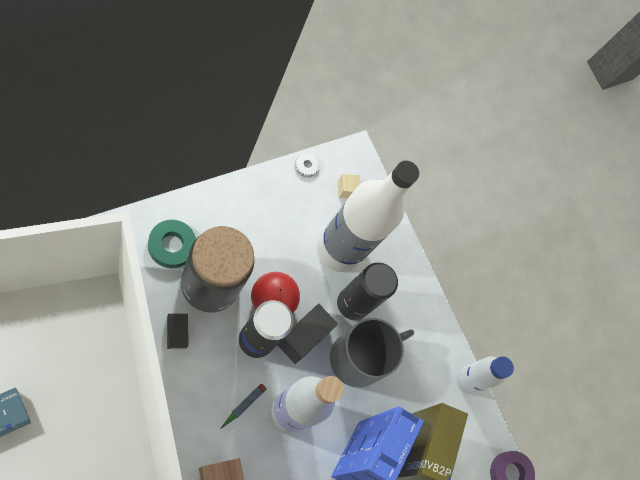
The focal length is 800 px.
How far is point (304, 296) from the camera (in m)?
1.211
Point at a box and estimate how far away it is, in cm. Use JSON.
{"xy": [379, 446], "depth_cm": 98.8}
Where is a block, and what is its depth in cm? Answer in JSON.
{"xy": [177, 331], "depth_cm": 112.4}
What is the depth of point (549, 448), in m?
2.249
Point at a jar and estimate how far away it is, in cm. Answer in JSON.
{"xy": [217, 269], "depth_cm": 103.8}
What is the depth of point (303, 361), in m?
1.178
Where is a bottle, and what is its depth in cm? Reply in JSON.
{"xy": [366, 219], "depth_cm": 105.7}
